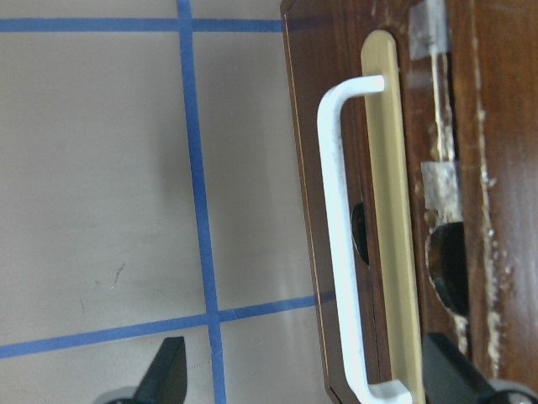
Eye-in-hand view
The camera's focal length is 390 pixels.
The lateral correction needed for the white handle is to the right.
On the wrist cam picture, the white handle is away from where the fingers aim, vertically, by 4 cm down.
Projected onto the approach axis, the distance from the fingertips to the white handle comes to 4 cm.
